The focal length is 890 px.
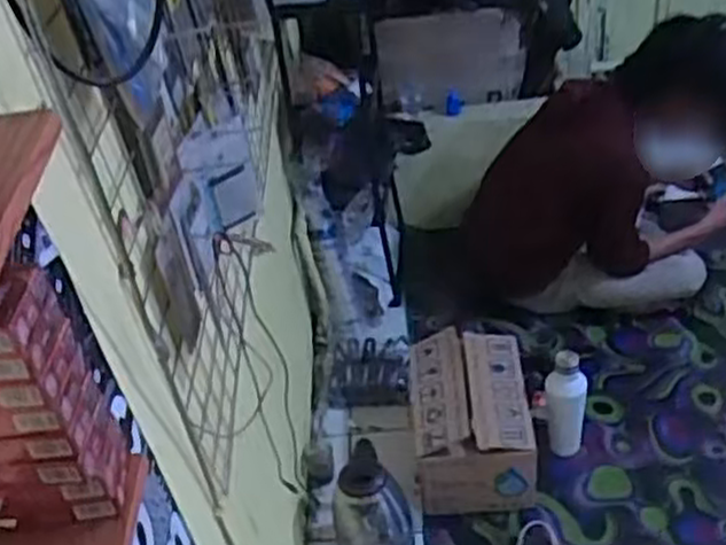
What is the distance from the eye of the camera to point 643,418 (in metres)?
1.918

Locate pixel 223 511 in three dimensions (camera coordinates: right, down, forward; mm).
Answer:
(-183, 314, 1132)

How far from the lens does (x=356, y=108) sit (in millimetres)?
2027

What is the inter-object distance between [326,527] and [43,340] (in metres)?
1.337

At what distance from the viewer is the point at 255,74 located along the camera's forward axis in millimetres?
1678

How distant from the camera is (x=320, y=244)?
2.132 meters

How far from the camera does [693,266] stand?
7.223 feet

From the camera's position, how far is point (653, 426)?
74.99 inches

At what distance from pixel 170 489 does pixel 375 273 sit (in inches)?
52.90

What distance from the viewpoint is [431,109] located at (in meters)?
2.423

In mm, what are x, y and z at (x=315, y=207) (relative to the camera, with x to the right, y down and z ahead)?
(-104, -139, 2089)

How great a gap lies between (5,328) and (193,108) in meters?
0.736

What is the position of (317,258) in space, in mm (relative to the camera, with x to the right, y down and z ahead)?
(-105, -23, 2126)

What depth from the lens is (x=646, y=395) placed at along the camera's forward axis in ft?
6.465

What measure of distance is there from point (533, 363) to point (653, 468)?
38.4 cm

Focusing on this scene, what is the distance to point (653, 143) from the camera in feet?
8.085
